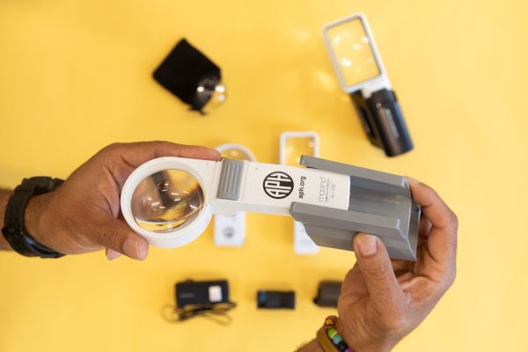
* **far object the surface at (67, 274) vs the glass lens seen at (166, 201):** the surface at (67, 274)
* **greater camera distance (the surface at (285, 239), the illuminated magnifier lamp seen at (271, 190)):** the surface at (285, 239)
* **viewer distance to the surface at (132, 10):** 0.629 meters
* **the gray plastic holder depth:** 0.447 meters
* **the surface at (80, 183) distance to camera:** 0.511 meters
